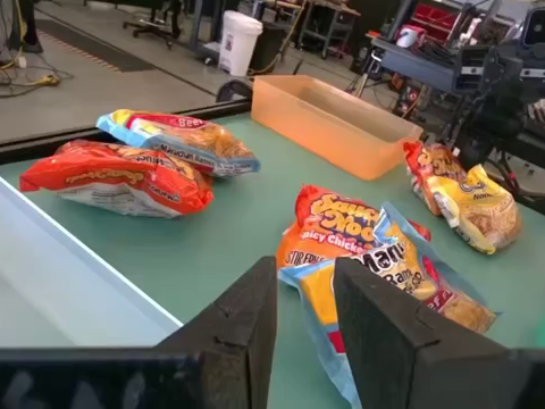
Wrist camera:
Which is the closer of the two, the point at (50, 80) or the orange-and-white noodle packet at (407, 269)?
=> The orange-and-white noodle packet at (407, 269).
What's the camera's distance to the point at (438, 227)?
=> 47.0 cm.
Farther one, the point at (38, 55) or the point at (544, 42)?
=> The point at (38, 55).
In the actual world, the orange-and-white noodle packet at (407, 269) is how far from the point at (438, 227)?
=> 25.0 cm.
